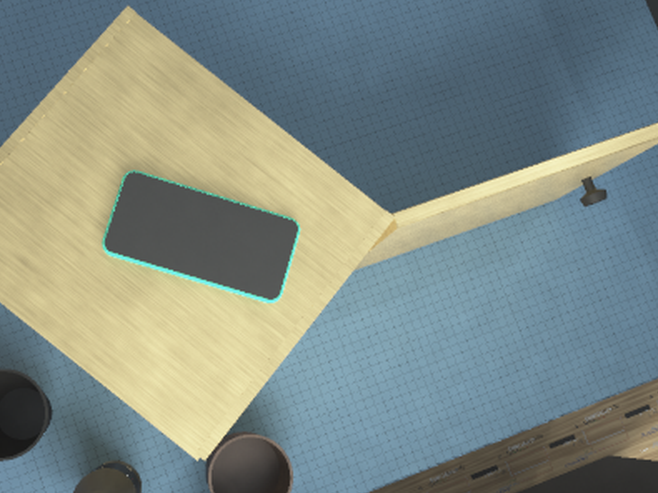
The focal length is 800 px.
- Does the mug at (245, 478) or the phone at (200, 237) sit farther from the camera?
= mug
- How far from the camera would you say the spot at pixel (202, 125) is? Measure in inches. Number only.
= 27.4
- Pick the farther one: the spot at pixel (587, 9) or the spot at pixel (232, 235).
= spot at pixel (587, 9)
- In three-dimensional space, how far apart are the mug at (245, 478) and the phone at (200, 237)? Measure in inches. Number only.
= 13.6
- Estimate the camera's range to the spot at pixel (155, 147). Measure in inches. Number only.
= 27.0
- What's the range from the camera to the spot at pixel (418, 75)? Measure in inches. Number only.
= 40.4
